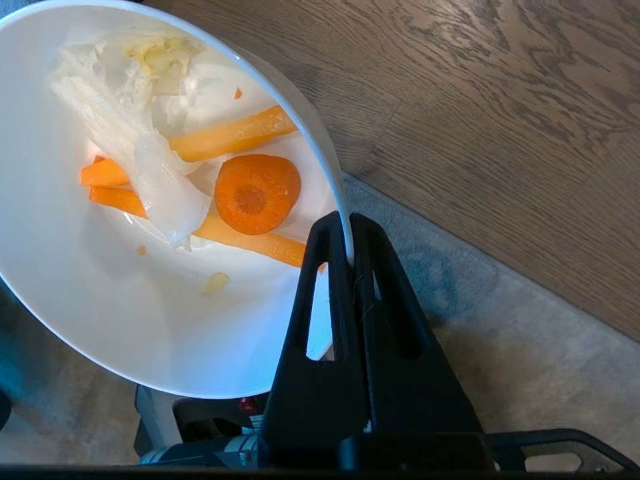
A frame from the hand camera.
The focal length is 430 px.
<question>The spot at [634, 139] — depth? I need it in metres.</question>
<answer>It's about 0.62 m away.</answer>
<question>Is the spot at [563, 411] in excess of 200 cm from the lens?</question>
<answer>nope</answer>
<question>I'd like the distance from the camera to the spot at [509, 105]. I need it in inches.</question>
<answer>Looks like 25 in.</answer>
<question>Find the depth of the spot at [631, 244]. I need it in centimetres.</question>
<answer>Close to 69 cm.</answer>
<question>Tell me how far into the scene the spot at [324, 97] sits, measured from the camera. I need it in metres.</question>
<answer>That's 0.67 m.</answer>
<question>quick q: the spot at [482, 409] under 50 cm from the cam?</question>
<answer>nope</answer>
